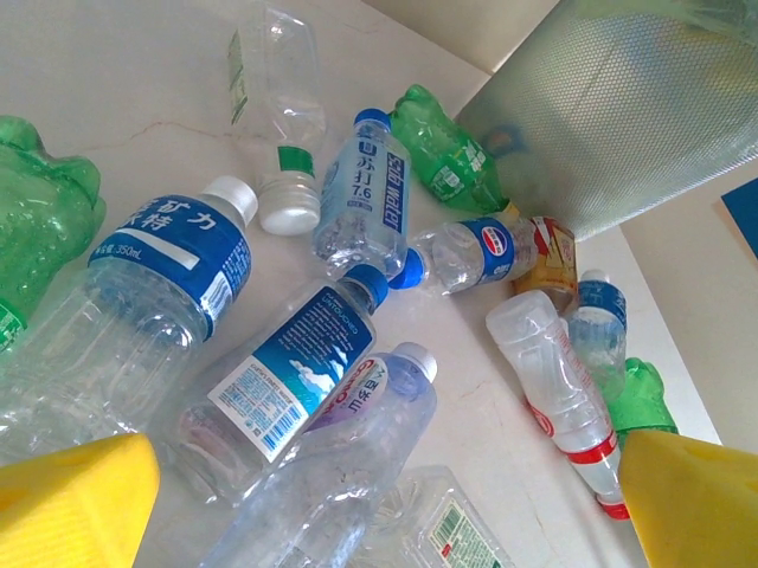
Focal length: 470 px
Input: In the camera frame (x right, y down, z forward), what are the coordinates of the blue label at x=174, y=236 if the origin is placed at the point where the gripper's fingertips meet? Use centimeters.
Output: (-9.2, -5.6, 11.1)
